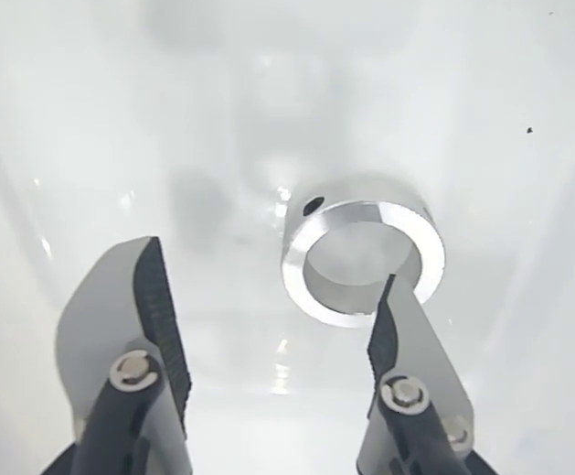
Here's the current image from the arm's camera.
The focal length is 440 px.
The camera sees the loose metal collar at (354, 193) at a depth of 13.6 cm.
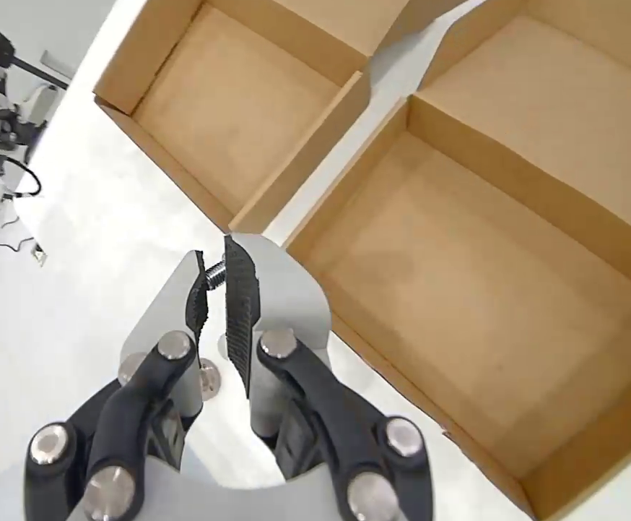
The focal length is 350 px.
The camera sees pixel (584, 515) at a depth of 33.9 cm.
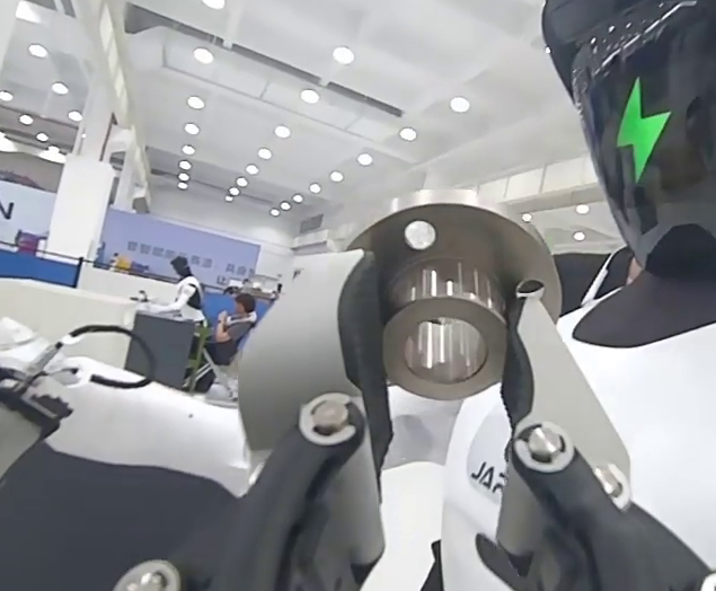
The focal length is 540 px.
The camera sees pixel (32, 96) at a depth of 769.6 cm.
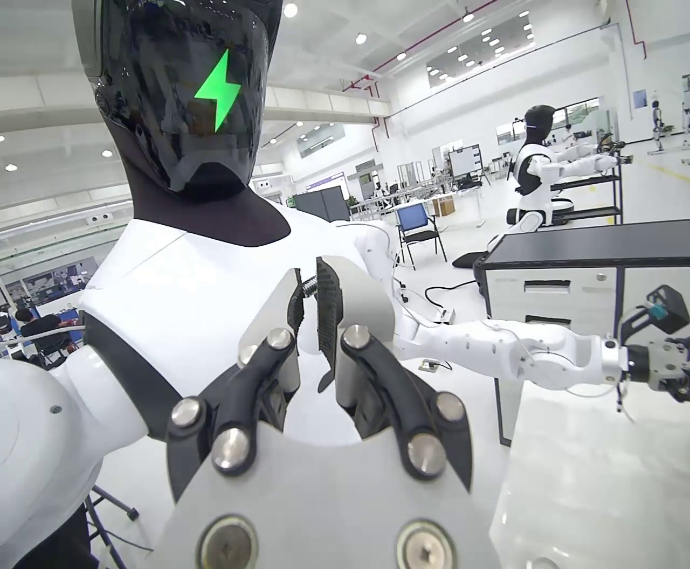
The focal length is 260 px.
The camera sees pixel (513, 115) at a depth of 499.3 cm.
